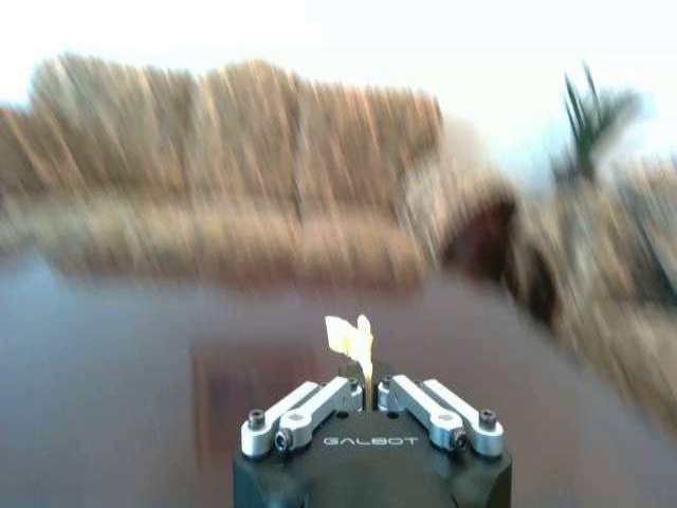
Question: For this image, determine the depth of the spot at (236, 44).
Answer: The spot at (236, 44) sits about 106.1cm away.

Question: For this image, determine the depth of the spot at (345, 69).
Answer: The spot at (345, 69) sits about 112.9cm away.

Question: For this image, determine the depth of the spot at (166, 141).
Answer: The spot at (166, 141) sits about 97.7cm away.

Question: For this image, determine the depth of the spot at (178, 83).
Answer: The spot at (178, 83) sits about 100.3cm away.

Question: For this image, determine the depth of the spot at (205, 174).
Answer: The spot at (205, 174) sits about 100.1cm away.

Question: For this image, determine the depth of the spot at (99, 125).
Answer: The spot at (99, 125) sits about 93.1cm away.

